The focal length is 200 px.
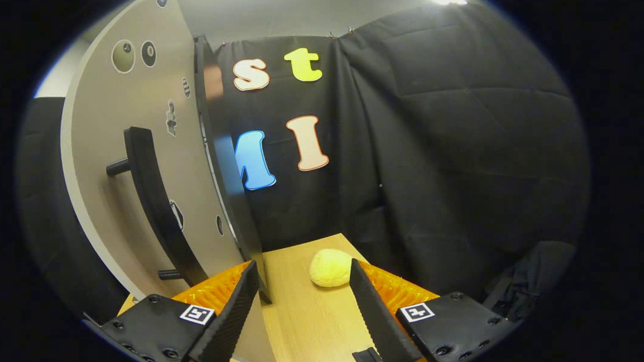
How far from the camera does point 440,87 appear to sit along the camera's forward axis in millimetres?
631

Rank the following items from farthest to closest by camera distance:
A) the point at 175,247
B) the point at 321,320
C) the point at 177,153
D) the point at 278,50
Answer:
the point at 278,50
the point at 321,320
the point at 177,153
the point at 175,247

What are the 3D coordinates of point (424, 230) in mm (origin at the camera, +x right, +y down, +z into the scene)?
(490, 260, 792)

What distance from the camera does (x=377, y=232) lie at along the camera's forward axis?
40.62 inches

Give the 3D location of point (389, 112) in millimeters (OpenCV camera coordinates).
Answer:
(338, -382, 861)

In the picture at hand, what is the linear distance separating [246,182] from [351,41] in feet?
3.814

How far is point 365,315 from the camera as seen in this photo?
9.1cm

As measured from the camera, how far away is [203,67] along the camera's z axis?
29.7 cm

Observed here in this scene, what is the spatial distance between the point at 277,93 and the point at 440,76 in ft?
2.660

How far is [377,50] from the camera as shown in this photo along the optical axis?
812 mm

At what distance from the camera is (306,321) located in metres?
0.456

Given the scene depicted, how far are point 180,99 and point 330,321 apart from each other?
72.4 cm

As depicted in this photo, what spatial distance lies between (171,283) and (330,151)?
3.142 feet

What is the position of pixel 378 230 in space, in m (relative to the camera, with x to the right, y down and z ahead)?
(0.324, 0.313, 1.029)

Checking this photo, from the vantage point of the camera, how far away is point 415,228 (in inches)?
32.68

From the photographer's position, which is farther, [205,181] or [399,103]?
[399,103]

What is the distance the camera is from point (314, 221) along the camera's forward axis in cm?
100.2

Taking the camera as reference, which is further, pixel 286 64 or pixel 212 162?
pixel 286 64

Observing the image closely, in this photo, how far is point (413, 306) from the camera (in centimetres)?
6.7

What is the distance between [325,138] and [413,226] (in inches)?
26.36

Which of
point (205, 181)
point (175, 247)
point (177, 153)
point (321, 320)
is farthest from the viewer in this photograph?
point (321, 320)

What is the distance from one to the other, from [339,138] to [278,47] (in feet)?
2.475

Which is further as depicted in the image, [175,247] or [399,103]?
[399,103]
